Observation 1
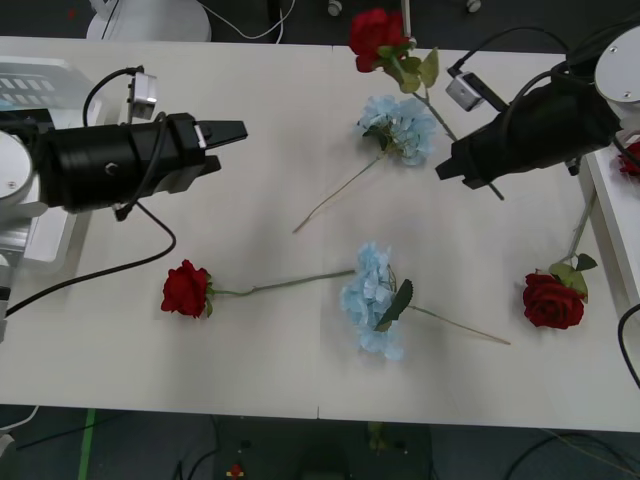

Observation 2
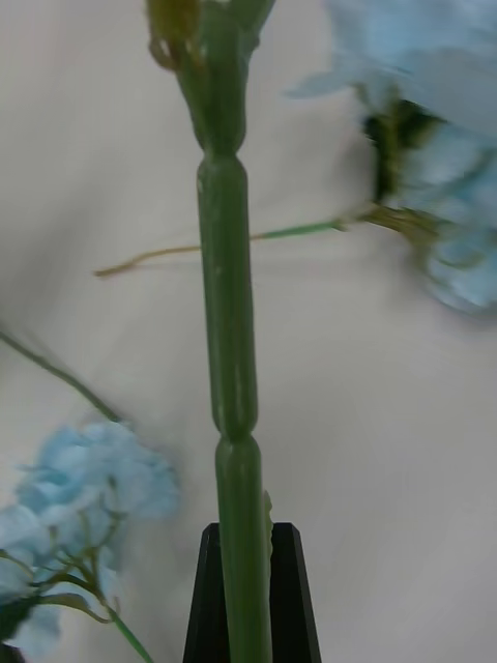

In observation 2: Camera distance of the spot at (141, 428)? Around 30.1 centimeters
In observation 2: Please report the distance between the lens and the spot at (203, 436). Around 27.9 centimeters
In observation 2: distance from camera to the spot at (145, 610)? Around 29.2 centimeters
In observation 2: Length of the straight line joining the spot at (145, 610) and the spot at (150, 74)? Around 40.7 centimeters
